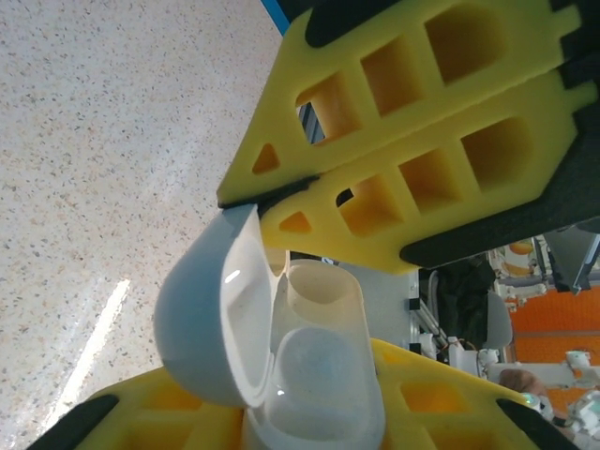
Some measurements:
Question: Which is the more faraway one, the spot at (485, 190) or the spot at (7, 319)? Reply in plain English.
Answer: The spot at (7, 319), by depth.

Question: How far into the scene is the spot at (355, 172), counting from the camera? Reply in plain English.
Answer: Depth: 6.5 cm.

Question: Between the spot at (219, 245) and the spot at (243, 62), what's closest to the camera? Reply in plain English.
Answer: That's the spot at (219, 245).

Question: The spot at (446, 36) — depth? Reply in plain English.
Answer: The camera is 6.3 cm from the spot at (446, 36).

Question: Looking at this photo, what's the depth of the spot at (500, 231)? Reply in plain English.
Answer: Approximately 6.4 cm.

Question: Estimate the real-world distance between the spot at (446, 36) and the spot at (243, 62). Reply in plain English.
Answer: Close to 44.8 cm.

